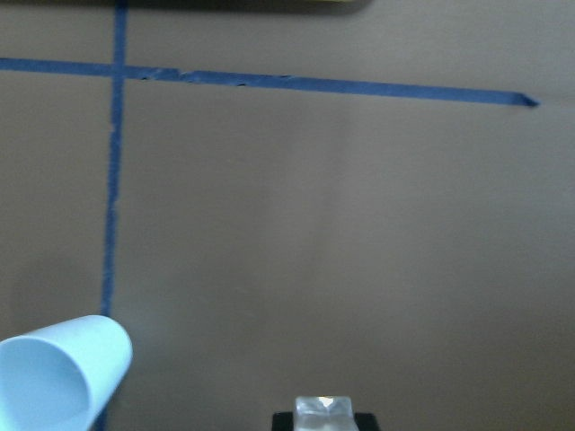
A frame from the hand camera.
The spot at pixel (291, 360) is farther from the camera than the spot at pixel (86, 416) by 6 cm.
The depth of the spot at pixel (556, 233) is 31 cm.
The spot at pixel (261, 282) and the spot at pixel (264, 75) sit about 16 cm from each other.
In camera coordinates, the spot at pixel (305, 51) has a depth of 31 cm.
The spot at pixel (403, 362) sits 32 cm from the camera.
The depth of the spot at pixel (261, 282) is 32 cm.
